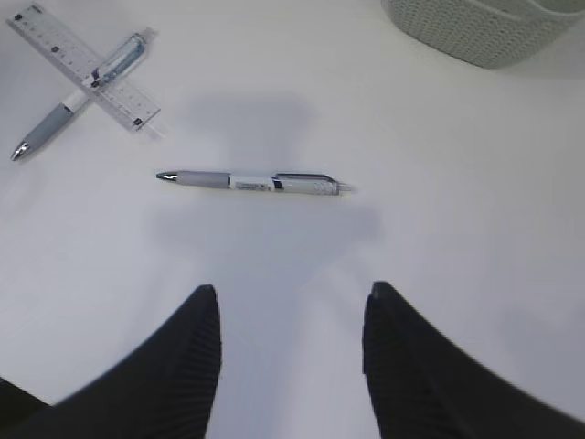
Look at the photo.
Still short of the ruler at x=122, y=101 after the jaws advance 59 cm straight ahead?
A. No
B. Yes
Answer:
A
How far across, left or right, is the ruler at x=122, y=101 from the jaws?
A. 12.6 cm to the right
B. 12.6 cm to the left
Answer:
B
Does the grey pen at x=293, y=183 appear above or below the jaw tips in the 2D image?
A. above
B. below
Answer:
A
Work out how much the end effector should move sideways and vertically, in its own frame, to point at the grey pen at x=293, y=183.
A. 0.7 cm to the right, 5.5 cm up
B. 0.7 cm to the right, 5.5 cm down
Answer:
B
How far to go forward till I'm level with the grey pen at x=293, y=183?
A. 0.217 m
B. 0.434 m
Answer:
A
